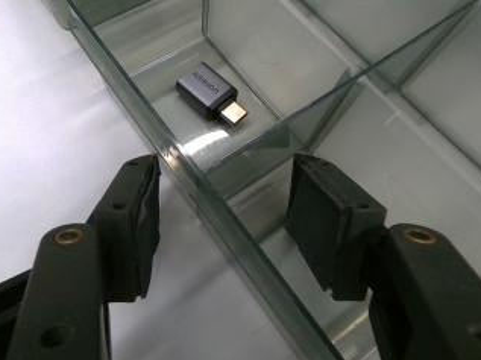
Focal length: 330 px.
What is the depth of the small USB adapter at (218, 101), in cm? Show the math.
Real span ≈ 2.6 cm
Edge pixels: (187, 75), (240, 119)
Apparent span = √((240 - 187)² + (119 - 75)²) = 69 px
Depth = focal length · real span / apparent span = 330 · 2.6 / 69 = 12.4 cm
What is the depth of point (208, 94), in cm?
11.7
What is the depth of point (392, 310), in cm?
5.5
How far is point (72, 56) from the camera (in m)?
0.132
